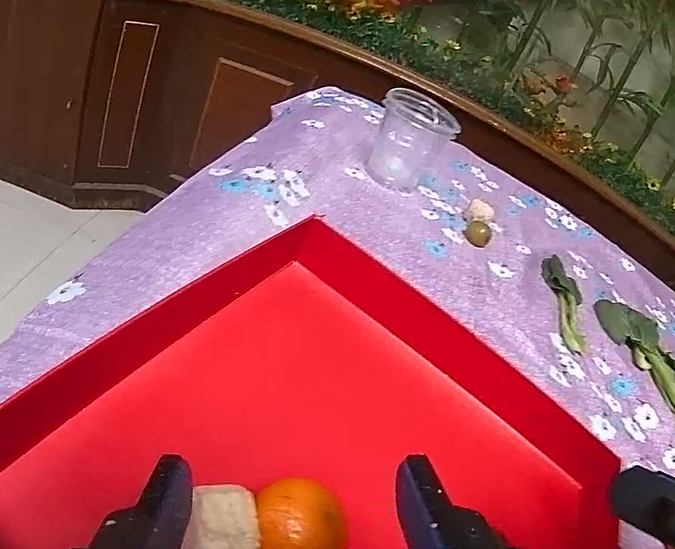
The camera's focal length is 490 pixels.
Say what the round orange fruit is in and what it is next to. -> The orange fruit is in the red tray, next to a pale block-shaped chunk.
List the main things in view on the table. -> A red tray, an orange fruit, pale chunks, a clear plastic cup, a small round green item and leafy green vegetables.
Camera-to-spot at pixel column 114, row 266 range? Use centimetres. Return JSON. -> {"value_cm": 24.8}
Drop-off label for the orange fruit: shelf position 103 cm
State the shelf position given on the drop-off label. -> 103 cm
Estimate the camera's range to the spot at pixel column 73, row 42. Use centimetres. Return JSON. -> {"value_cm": 112.6}
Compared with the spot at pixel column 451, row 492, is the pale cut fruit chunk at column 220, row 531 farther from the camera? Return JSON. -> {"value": false}
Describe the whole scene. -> A red tray sits on a table covered with a purple floral cloth, with dark gripper fingers reaching in at the bottom of the view. Some food items lie in the tray and others are spread on the cloth near a clear plastic cup. Dark wood panelling and a strip of plants and flowers are in the background.
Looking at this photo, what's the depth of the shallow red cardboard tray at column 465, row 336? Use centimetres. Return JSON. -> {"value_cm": 26.3}
